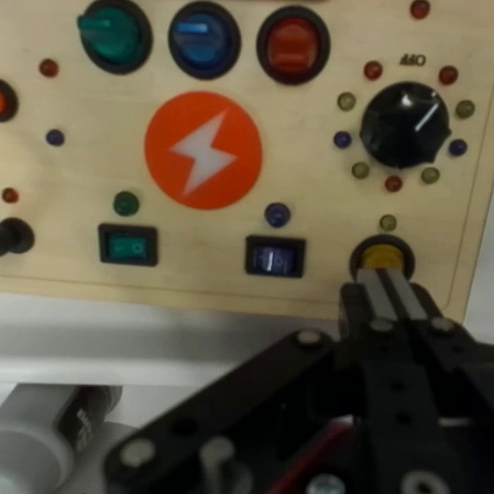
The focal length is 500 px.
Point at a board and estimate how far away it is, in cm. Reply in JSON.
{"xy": [87, 165], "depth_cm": 17.1}
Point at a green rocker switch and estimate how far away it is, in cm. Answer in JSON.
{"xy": [127, 247], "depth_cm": 18.0}
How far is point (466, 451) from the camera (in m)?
0.089
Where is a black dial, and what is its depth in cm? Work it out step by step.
Pixel: (405, 124)
Edge pixels: (383, 164), (428, 86)
Apparent size = sqrt((428 - 383)^2 + (164 - 86)^2) = 90 px
Physical size: about 2.5 cm
Distance from the camera = focal length * physical size / apparent size = 500 * 2.5 / 90 = 13.9 cm
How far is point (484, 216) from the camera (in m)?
0.164
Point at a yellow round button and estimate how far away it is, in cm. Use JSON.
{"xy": [383, 257], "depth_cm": 16.8}
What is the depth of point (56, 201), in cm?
17.7
